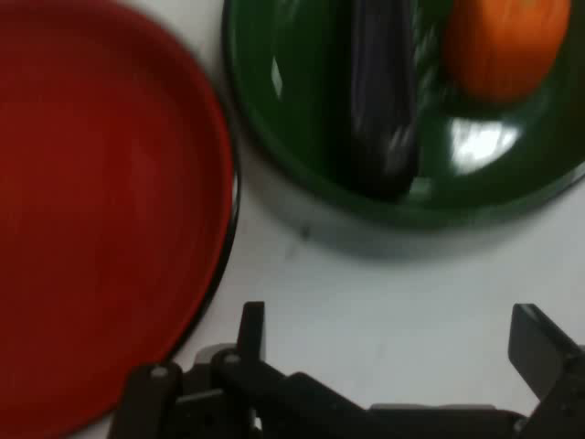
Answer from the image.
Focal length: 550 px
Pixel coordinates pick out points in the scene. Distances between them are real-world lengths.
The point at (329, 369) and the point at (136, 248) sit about 125 millimetres from each other.
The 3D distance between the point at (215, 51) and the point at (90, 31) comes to 70 millimetres.
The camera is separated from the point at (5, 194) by 312 millimetres.
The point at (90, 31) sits 311 millimetres from the camera.
